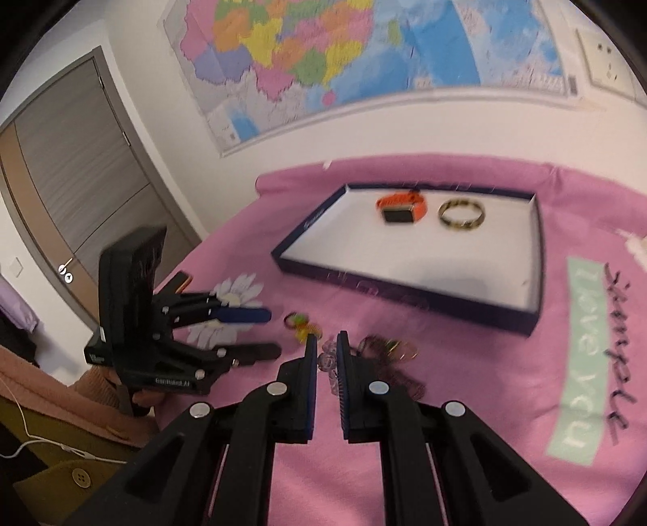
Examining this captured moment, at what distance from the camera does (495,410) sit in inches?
4.71

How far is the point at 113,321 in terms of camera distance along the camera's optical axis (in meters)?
0.127

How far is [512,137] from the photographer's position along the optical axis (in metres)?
0.236

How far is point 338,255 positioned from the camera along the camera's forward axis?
0.305m

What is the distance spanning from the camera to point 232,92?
48.3 centimetres

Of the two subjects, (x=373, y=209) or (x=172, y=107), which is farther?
(x=172, y=107)

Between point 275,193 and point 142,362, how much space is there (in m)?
0.551

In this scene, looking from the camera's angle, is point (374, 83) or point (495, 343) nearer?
point (495, 343)

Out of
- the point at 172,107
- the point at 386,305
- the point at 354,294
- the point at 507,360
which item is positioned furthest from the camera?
the point at 172,107

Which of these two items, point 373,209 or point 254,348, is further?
point 373,209

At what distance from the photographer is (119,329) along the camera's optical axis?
0.427ft

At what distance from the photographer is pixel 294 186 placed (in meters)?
0.570

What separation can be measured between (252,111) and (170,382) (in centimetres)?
62.3

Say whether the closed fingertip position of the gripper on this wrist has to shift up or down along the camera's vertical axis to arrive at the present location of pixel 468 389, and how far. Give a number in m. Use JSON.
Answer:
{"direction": "down", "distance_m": 0.040}

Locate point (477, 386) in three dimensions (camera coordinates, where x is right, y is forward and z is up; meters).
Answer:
(0.107, 0.138, -0.075)

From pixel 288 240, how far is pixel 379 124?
0.267m

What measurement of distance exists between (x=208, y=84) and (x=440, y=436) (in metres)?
0.845

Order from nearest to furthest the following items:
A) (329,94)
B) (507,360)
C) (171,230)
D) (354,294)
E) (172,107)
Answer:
1. (507,360)
2. (354,294)
3. (329,94)
4. (172,107)
5. (171,230)

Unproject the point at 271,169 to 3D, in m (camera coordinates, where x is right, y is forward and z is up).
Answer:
(-0.150, 0.636, 0.311)

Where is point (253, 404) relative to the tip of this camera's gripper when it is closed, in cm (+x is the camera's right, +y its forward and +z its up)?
(-2.3, -6.1, -0.2)

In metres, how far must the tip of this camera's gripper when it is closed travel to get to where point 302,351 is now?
0.100

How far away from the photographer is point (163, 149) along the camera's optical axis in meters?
0.994

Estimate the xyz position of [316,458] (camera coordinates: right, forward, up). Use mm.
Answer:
(-6, 144, -127)

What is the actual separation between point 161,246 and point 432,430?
0.773 feet

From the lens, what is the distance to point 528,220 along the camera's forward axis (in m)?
0.218

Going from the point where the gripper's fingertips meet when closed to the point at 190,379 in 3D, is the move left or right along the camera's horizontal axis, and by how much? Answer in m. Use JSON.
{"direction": "left", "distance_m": 0.092}

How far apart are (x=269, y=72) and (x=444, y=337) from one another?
1.896 feet
